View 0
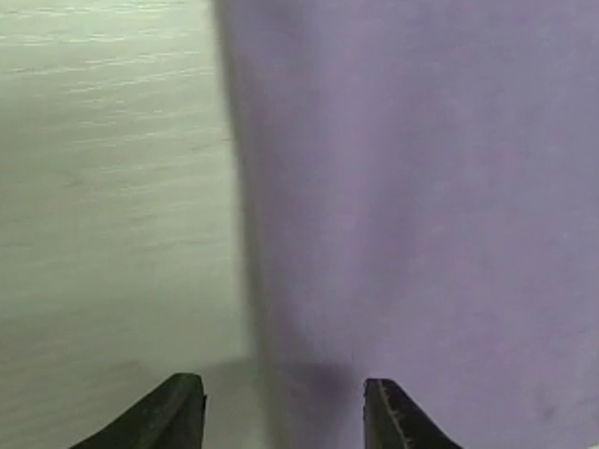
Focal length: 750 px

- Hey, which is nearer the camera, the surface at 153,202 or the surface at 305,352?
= surface at 153,202
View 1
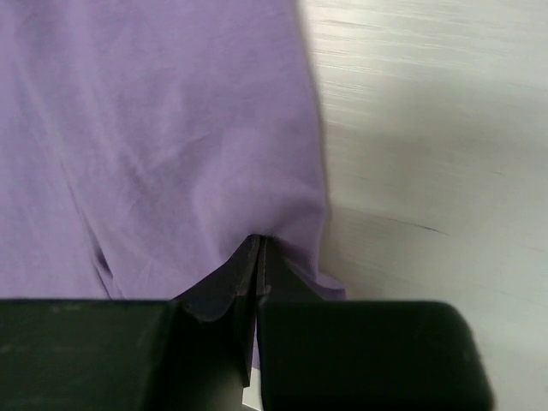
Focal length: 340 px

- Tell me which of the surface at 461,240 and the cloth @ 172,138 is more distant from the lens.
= cloth @ 172,138
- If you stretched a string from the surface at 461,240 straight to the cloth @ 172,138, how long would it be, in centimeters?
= 12.5
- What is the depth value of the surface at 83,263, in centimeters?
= 21.9
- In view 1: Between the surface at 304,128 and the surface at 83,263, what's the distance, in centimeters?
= 17.8
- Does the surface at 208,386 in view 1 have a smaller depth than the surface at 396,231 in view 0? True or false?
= true
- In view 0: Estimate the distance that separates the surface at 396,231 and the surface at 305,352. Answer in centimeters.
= 3.6
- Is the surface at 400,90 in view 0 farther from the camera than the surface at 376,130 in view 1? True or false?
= true
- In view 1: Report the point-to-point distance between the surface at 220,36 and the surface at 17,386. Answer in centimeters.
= 12.4
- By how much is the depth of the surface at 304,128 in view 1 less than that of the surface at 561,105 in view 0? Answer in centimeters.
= 6.0
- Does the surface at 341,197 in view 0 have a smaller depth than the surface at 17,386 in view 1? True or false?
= false
